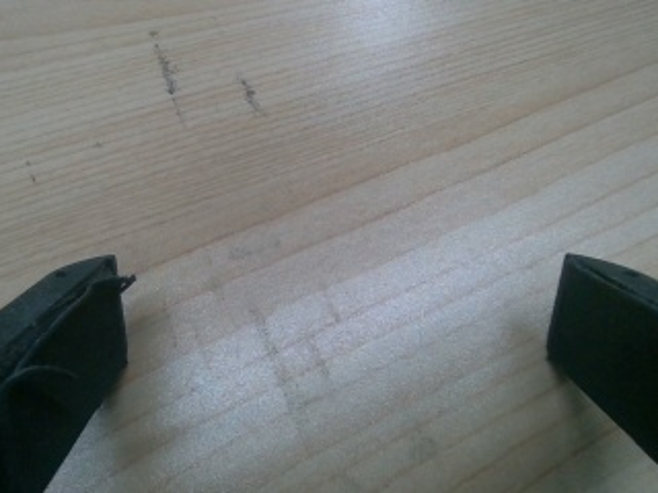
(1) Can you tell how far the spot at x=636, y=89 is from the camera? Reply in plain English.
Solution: Close to 145 millimetres.
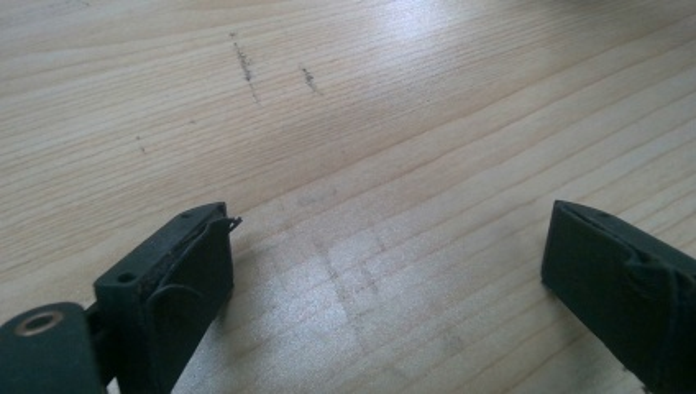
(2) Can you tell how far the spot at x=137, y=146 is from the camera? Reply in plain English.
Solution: Close to 121 millimetres.
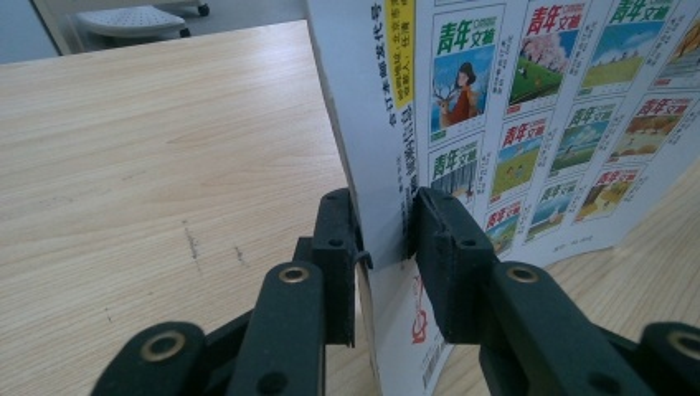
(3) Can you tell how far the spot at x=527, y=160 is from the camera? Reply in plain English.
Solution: Close to 144 millimetres.
